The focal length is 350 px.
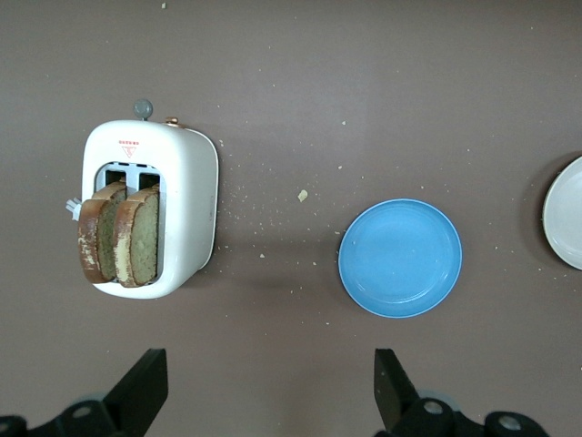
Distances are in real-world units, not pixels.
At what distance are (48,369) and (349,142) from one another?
0.672 m

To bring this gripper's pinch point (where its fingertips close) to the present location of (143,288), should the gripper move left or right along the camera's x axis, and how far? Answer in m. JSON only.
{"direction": "left", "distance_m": 0.178}

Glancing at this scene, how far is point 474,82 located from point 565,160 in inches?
7.59

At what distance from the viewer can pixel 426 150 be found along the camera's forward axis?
0.560 meters

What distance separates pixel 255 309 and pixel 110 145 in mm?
347

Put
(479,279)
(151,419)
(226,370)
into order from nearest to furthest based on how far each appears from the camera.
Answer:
1. (151,419)
2. (479,279)
3. (226,370)

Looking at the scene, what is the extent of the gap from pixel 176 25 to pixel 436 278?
0.577m

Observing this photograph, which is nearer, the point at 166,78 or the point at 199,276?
the point at 166,78

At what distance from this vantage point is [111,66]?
1.811 feet

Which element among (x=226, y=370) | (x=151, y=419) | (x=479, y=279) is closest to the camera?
(x=151, y=419)

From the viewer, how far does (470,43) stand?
1.746ft

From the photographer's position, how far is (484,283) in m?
0.590

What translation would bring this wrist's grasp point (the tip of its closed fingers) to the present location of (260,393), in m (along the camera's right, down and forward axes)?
(-0.050, 0.248, 0.470)

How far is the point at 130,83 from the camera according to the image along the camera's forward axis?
0.555m

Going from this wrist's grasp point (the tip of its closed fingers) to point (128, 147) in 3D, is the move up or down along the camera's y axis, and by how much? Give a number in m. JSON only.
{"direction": "up", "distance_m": 0.149}

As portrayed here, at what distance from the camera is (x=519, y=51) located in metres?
0.532

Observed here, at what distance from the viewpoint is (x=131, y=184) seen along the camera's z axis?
0.423m

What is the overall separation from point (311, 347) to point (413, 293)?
199mm

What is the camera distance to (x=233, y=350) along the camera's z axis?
2.044ft

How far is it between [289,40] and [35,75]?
16.11 inches

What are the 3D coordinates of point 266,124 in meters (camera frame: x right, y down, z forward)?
(-0.043, -0.156, 0.560)

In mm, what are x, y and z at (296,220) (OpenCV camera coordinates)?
(5, -3, 584)

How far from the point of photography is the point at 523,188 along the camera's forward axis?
564 millimetres

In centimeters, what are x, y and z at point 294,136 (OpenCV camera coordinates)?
(0.0, -13.7, 56.2)

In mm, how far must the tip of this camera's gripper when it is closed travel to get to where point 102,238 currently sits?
293

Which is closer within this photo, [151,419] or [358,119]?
[151,419]

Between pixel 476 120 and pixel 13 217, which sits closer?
pixel 476 120
